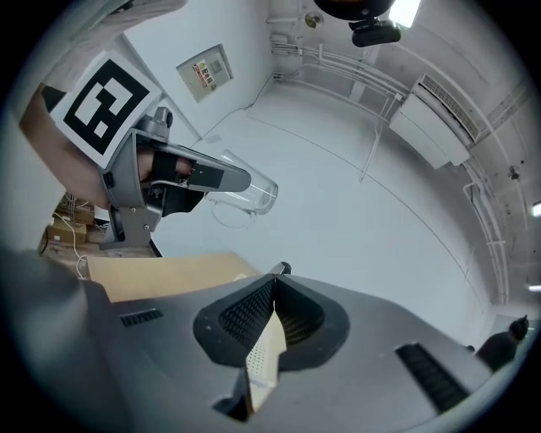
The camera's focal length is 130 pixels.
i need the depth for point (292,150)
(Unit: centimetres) Looks like 122.0 cm.
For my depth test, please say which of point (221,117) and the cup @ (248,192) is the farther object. I'd go with point (221,117).
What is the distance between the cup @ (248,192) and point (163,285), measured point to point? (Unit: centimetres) Straight line: 38.4 cm.
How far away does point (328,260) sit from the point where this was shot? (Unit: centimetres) Roughly 95.9 cm.
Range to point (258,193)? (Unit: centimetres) Estimated at 18.9 cm.
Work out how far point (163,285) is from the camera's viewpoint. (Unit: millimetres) It's roughly 279 mm from the lens.
